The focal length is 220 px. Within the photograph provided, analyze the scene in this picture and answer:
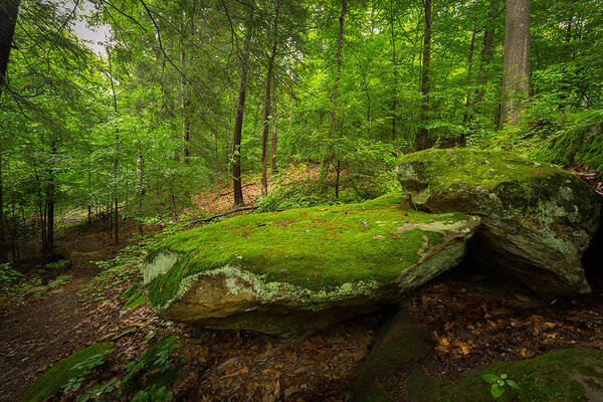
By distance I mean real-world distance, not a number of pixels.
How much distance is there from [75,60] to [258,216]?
212 inches

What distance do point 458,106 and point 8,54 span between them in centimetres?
1459

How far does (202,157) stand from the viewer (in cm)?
1213

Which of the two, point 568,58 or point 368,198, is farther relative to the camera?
point 568,58

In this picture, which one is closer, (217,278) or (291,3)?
(217,278)

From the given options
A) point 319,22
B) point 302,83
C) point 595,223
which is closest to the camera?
point 595,223

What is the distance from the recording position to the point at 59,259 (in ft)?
29.3

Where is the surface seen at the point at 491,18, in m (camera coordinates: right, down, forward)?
(7.05, -6.75, 8.16)

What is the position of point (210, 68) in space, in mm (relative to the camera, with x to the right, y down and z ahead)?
(-2059, -2992, 4988)

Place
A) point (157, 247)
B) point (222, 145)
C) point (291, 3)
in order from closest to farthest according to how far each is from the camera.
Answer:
point (157, 247) < point (291, 3) < point (222, 145)

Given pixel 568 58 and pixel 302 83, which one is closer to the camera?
pixel 302 83

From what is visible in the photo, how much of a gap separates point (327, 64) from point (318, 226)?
344 inches

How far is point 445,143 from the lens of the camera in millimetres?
11188

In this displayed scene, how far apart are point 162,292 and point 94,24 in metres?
5.54

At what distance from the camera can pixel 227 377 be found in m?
2.66

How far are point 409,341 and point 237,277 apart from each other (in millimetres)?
2082

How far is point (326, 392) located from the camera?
7.80ft

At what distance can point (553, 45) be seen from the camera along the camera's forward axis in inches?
337

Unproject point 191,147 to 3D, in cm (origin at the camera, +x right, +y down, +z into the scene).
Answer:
(-565, -276, 1132)

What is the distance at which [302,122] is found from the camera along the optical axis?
213 inches

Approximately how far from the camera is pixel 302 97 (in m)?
6.31

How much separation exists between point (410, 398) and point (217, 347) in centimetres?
241

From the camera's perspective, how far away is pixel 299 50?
529cm
